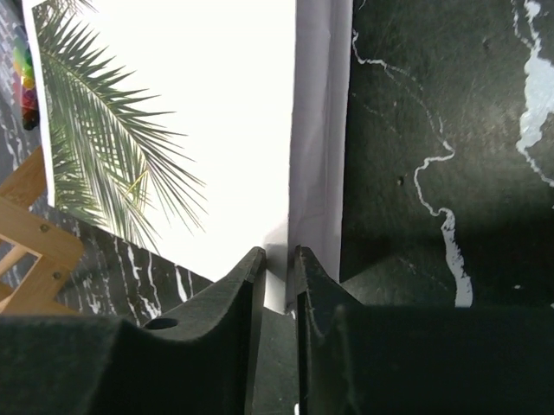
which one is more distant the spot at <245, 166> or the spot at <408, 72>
the spot at <245, 166>

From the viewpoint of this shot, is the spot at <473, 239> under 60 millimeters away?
no

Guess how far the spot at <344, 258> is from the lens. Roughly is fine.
173 millimeters

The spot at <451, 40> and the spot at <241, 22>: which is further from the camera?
the spot at <241, 22>

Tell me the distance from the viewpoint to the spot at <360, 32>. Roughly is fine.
150 millimeters

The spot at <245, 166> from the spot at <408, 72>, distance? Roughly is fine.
77 millimeters

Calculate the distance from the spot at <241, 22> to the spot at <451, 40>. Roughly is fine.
83 millimeters

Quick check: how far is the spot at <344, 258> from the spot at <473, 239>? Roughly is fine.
59 millimeters

